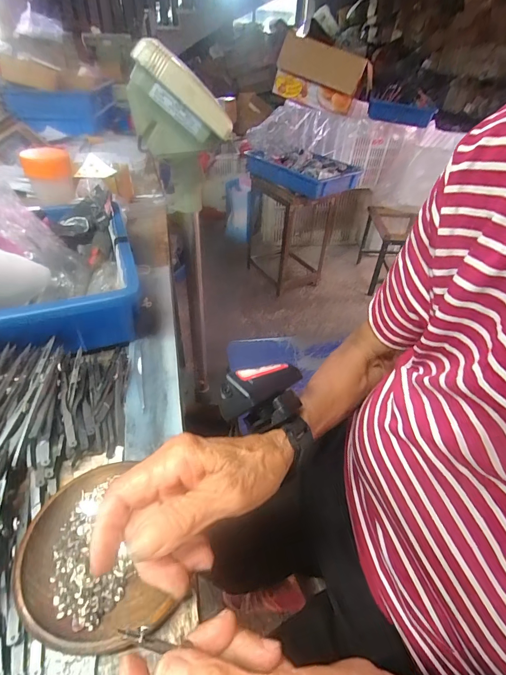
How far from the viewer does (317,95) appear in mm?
1670

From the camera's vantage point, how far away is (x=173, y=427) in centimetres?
32.4

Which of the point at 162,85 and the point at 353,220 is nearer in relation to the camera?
the point at 162,85

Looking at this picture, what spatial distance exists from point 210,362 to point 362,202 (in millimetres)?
1196

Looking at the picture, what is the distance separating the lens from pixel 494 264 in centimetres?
21.0

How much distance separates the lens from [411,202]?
163.8 cm

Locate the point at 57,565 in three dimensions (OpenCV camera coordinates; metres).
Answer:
(-0.129, 0.151, 0.234)

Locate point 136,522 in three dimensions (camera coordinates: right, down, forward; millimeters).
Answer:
(-67, 106, 203)

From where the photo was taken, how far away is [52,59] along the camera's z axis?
1.53 m

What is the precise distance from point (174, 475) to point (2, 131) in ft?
3.58

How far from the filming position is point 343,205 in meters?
1.79

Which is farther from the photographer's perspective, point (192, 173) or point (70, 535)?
point (192, 173)

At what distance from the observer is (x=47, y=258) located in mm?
424

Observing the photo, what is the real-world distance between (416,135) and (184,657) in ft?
6.51

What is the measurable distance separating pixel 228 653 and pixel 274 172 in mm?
1493

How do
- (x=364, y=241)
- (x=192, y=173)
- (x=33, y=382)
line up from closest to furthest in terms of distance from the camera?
1. (x=33, y=382)
2. (x=192, y=173)
3. (x=364, y=241)

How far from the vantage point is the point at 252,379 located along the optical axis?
0.824ft

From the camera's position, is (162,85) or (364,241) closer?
(162,85)

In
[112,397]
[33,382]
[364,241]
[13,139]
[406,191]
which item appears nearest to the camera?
[33,382]

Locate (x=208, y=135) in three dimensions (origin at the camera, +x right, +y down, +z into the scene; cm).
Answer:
(-6.7, -30.3, 53.1)

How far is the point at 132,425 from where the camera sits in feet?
1.06

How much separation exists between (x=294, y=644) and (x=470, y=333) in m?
0.30

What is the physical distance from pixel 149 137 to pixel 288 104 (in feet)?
4.71
